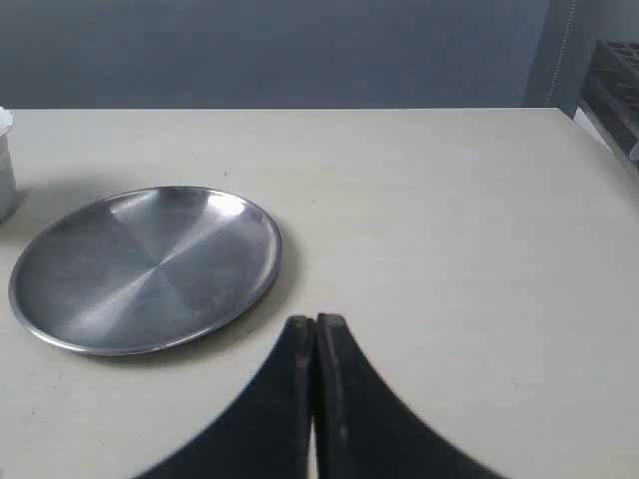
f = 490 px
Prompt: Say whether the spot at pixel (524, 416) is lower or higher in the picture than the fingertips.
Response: lower

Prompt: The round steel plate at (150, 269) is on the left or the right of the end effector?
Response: left

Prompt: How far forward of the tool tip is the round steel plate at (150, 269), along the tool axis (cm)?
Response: about 25.5 cm

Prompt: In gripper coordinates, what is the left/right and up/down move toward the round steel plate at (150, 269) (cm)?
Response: left 13.0 cm, down 10.3 cm

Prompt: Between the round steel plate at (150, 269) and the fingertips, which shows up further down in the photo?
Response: the fingertips

